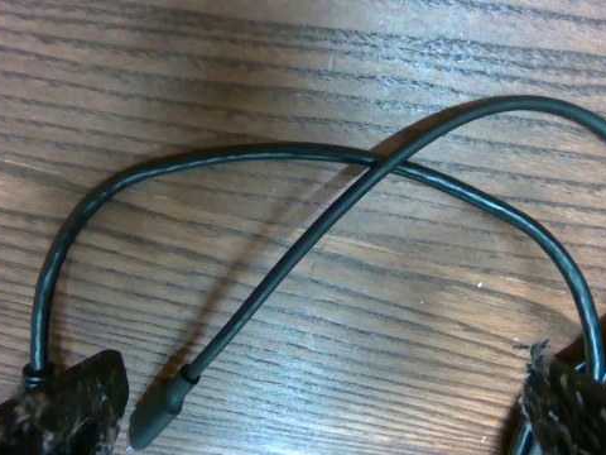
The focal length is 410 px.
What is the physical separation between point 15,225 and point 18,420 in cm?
7.1

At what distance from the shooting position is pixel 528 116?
111 millimetres

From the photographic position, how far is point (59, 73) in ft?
0.352

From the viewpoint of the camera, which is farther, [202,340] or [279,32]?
[202,340]

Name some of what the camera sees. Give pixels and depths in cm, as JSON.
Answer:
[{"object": "small plug", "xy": [164, 403], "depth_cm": 12.3}]

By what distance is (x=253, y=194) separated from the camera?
118mm

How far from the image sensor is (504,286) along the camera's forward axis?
12.8cm

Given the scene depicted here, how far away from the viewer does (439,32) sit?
105mm

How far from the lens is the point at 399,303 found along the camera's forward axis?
0.424 ft

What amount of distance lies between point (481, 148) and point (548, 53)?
0.030 metres

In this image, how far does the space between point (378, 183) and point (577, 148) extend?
60 millimetres

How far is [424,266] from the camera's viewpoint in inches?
4.93

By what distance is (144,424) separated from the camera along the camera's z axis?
127 millimetres

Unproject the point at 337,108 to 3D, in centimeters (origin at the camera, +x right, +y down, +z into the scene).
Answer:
(0.9, -3.2, 11.0)

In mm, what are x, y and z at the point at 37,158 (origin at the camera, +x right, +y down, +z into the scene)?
(-71, -18, 114)

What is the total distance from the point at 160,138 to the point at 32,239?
48 millimetres
